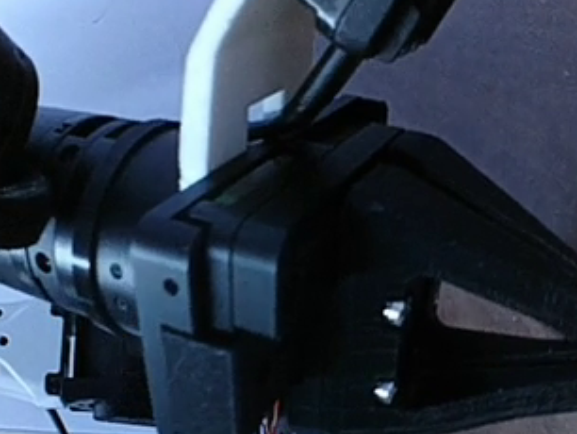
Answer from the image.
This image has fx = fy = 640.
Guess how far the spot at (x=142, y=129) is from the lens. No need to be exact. 0.16 m.
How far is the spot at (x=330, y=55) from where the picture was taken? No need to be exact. 0.13 m.
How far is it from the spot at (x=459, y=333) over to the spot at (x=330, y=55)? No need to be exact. 0.08 m.
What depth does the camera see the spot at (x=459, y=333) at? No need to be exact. 0.16 m.
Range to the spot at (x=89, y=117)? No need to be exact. 0.17 m.
